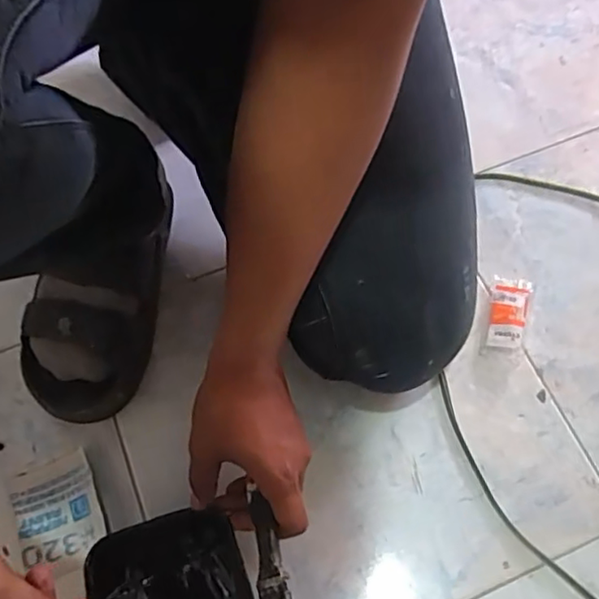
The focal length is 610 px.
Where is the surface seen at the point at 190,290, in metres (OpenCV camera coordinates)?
(-0.111, -0.008, 0.647)

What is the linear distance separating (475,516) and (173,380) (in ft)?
1.038

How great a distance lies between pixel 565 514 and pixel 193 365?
1.254 ft

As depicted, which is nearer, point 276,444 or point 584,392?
point 276,444

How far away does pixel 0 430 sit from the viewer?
0.589 metres

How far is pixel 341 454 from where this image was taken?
55.5 cm

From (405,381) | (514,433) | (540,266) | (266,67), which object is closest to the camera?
(266,67)

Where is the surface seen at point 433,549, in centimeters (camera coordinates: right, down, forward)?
(11.7, 21.8, 50.7)

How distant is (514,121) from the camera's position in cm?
73.0

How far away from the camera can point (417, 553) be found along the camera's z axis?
1.659 ft

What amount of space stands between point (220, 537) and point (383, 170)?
330 mm

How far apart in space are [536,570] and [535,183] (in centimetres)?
41.5

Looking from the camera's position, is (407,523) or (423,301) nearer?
(423,301)

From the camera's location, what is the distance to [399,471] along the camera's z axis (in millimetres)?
542

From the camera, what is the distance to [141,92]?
2.077 ft

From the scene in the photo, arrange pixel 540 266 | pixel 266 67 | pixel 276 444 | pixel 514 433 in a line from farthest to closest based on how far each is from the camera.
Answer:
pixel 540 266
pixel 514 433
pixel 276 444
pixel 266 67

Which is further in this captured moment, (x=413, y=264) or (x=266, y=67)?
(x=413, y=264)

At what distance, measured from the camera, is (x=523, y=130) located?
721 millimetres

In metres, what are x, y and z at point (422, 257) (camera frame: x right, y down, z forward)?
(0.092, -0.031, 0.448)

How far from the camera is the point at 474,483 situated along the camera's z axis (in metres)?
0.532

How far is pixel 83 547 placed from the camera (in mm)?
531

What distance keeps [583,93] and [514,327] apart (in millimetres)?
349

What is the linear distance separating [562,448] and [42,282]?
521mm
